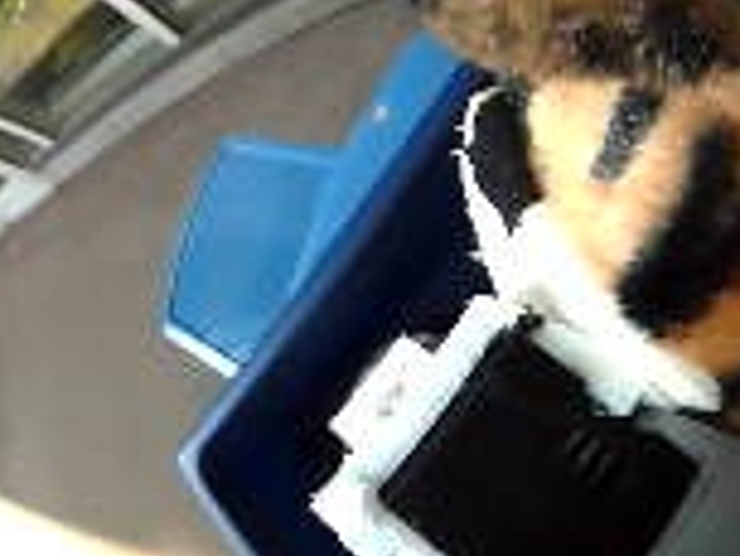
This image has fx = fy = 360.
**distance camera point (x=157, y=99)
Report lengths in m. Number only.**
1.39

**What's the depth of point (x=365, y=263) in this frame, in m? Number only.**
0.16

**Camera distance of point (x=123, y=427), in m? Number only.**
1.30

**If you measured from the camera, how much farther would point (x=171, y=137) be than point (x=253, y=142), in m? Number only.**
0.74

**What depth would a depth sensor at the camera report for point (x=331, y=452), in m? Number only.**
0.23

**Is point (x=195, y=152) less than 0.8 m from the camera?**
No.

